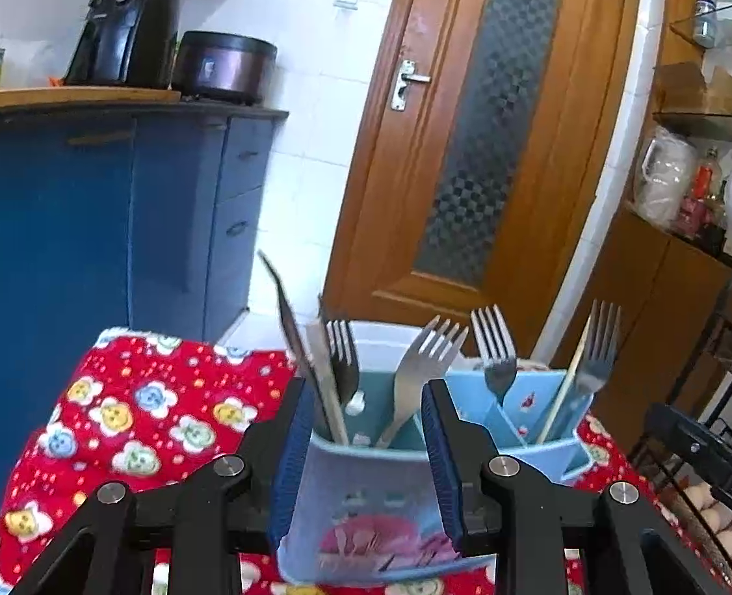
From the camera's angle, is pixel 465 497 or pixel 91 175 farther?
pixel 91 175

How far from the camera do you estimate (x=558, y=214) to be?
1300 millimetres

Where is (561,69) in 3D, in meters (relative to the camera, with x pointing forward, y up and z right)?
(1.099, 0.777, 0.671)

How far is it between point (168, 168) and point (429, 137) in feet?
2.833

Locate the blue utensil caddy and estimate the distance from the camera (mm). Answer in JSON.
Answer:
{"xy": [379, 497], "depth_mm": 167}

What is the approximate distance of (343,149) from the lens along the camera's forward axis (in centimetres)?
130.2

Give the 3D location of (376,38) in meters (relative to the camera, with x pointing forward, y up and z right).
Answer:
(1.135, 0.860, 0.031)

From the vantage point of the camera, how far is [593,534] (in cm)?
5.9

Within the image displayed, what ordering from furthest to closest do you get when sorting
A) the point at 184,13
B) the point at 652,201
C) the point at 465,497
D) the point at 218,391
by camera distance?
the point at 184,13
the point at 652,201
the point at 218,391
the point at 465,497

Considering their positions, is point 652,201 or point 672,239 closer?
point 672,239

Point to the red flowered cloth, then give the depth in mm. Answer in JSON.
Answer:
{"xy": [131, 425], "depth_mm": 282}

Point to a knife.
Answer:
(288, 315)

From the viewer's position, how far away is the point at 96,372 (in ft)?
1.043

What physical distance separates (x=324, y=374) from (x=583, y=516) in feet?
0.453

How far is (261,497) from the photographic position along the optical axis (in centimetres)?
7.0

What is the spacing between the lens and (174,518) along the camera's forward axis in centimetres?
6.2

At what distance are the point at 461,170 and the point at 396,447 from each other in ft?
4.057

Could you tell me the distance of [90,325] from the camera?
586mm

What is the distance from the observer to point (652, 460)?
42.0 centimetres

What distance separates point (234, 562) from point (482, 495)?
0.048m
